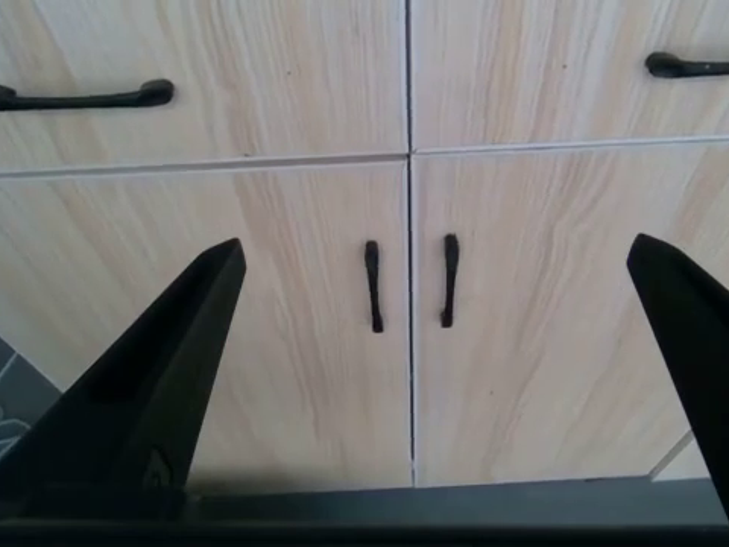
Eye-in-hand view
Which one is less deep in the scene, the point at (716, 177) or the point at (494, 46)? Answer: the point at (494, 46)
what is distance of the point at (514, 131) to the camera Answer: about 0.38 m
How much distance separates the camera from the point at (615, 111)? Answer: about 0.37 m
